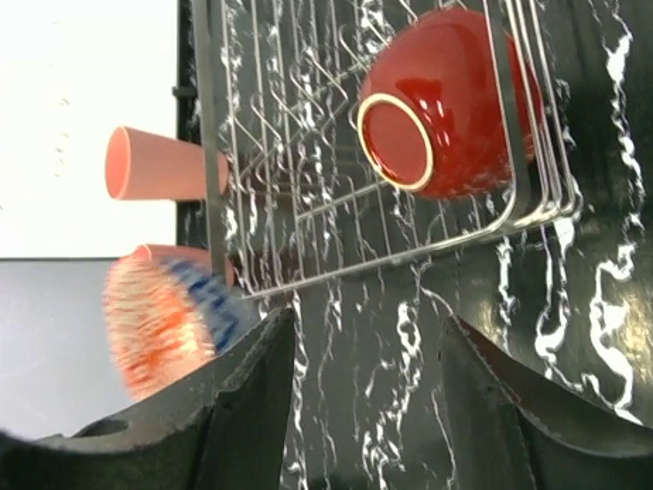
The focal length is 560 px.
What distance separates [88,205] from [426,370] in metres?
0.528

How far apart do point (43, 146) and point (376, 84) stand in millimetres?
594

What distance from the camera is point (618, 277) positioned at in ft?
1.053

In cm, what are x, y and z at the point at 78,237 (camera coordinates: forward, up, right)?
(75.2, 0.9, -32.5)

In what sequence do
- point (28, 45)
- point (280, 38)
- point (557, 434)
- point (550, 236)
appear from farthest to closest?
point (28, 45), point (280, 38), point (550, 236), point (557, 434)

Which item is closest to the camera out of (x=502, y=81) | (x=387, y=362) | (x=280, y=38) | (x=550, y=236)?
(x=502, y=81)

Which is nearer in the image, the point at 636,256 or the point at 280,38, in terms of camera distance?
the point at 636,256

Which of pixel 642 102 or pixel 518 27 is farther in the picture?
pixel 518 27

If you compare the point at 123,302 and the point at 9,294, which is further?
the point at 9,294

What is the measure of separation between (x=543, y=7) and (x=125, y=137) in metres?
0.470

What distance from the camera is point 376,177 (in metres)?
0.492

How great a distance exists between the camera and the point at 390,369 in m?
0.471

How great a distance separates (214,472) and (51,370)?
822 mm

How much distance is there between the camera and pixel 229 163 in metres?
0.706

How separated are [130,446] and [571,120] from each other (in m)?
0.353

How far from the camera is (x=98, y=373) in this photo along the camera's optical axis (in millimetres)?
835

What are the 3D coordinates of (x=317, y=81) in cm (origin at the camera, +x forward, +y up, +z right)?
(56.6, 16.6, -0.9)

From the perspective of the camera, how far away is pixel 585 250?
33.8cm

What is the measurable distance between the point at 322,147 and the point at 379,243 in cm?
12.7

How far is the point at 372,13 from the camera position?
50.2 centimetres

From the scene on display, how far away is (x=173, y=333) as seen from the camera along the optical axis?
0.343 metres

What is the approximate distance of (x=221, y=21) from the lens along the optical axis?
28.88 inches

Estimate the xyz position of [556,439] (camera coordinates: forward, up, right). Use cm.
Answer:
(6.2, -2.3, 2.7)
